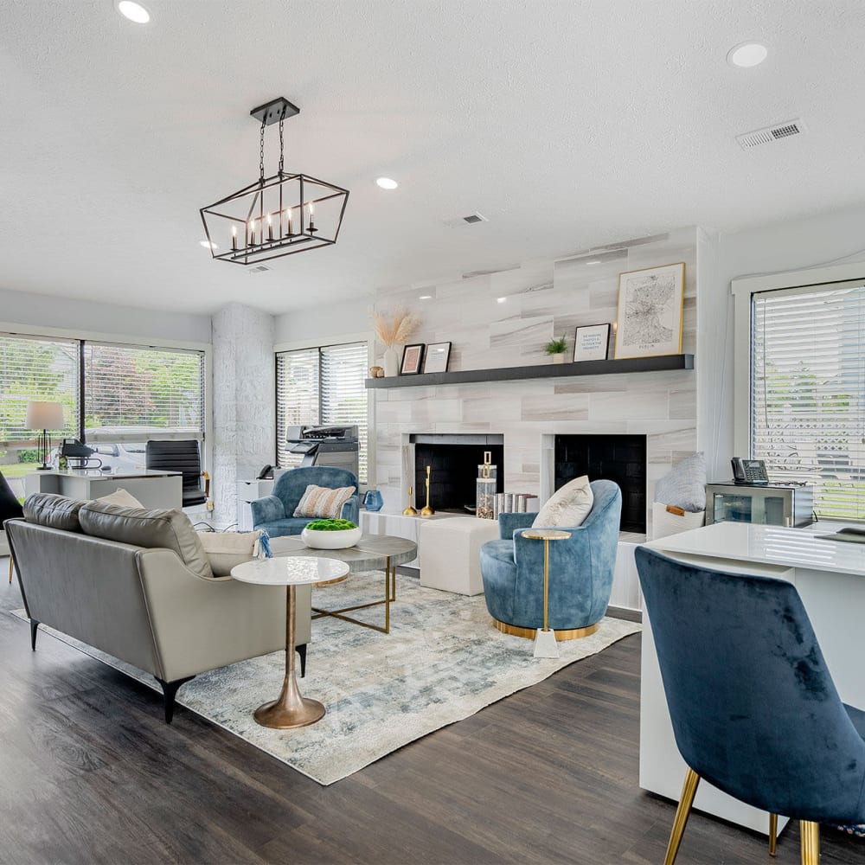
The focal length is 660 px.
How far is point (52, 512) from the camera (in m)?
3.422
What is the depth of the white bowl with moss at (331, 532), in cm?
397.3
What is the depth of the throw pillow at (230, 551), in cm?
307.8
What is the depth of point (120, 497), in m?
3.766
